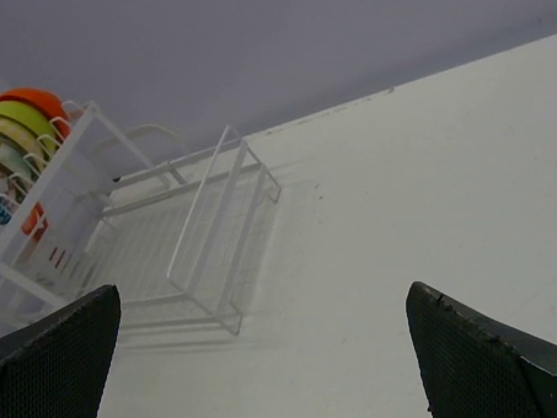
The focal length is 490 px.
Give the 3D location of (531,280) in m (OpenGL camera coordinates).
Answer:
(0.236, -0.067, -0.450)

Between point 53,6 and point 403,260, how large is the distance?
2.317 ft

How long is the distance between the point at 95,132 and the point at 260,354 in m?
0.682

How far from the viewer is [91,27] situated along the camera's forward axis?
828 mm

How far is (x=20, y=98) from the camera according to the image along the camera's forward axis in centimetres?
67.0

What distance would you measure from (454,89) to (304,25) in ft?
0.801

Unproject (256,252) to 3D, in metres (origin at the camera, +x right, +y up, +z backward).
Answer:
(-0.032, -0.062, -0.684)

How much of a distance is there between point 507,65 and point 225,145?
40.2 centimetres

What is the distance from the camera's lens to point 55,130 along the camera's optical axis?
0.690 m

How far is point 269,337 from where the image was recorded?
573 millimetres

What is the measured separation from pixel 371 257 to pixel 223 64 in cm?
45.1

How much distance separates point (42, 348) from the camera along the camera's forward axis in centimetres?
9.6

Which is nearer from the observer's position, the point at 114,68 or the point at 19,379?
the point at 19,379

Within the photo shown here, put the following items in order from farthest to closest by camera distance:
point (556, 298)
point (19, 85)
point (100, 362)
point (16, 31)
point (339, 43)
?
point (19, 85), point (16, 31), point (339, 43), point (556, 298), point (100, 362)

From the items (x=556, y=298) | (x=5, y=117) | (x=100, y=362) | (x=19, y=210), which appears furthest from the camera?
(x=5, y=117)

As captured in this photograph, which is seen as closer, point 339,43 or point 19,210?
point 19,210

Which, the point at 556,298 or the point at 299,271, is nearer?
the point at 556,298

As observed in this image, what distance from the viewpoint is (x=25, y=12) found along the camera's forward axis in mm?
831

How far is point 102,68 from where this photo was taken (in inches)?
35.04

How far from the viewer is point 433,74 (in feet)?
2.449

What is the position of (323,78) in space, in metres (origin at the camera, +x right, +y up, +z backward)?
(0.075, 0.217, -0.812)

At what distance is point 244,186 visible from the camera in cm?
80.4

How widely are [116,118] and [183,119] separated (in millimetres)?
150
